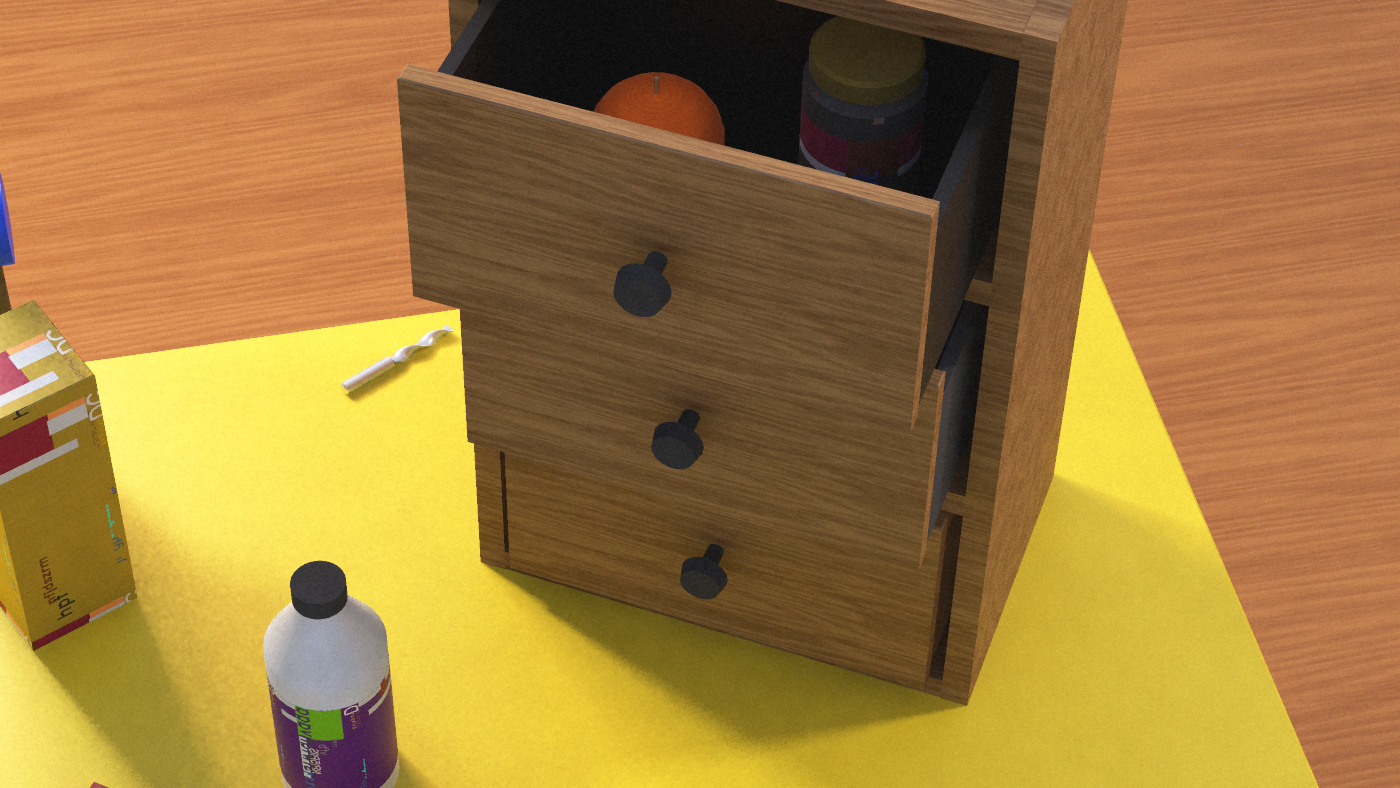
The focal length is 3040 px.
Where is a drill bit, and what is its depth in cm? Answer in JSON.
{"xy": [391, 361], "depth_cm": 196.0}
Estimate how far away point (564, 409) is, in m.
1.63
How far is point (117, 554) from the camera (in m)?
1.80
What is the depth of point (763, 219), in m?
1.40
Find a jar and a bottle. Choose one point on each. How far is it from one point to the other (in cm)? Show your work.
Jar: at (864, 104), depth ≈ 149.6 cm
Bottle: at (330, 686), depth ≈ 164.1 cm
Offset across the image ≈ 41.1 cm
Depth offset = 164.1 − 149.6 = 14.5 cm
Straight-line distance = √(offset across the image² + depth offset²) = √(41.1² + 14.5²) = 43.6 cm
